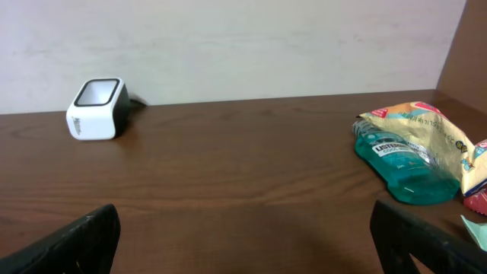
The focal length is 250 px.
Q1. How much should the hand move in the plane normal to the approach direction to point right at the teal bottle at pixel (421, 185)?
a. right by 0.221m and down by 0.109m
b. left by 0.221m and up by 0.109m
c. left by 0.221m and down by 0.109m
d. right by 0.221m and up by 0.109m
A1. a. right by 0.221m and down by 0.109m

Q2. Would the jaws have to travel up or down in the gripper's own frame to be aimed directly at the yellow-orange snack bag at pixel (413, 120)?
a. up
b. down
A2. b. down

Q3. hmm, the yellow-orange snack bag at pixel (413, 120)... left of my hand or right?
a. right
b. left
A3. a. right

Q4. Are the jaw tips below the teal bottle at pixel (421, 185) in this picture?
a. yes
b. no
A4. a. yes

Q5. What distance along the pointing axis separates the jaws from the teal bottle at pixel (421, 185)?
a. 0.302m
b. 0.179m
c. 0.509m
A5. b. 0.179m

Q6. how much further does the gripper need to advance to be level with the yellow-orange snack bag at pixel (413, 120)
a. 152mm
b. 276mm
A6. b. 276mm

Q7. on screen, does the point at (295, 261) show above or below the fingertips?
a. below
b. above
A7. a. below

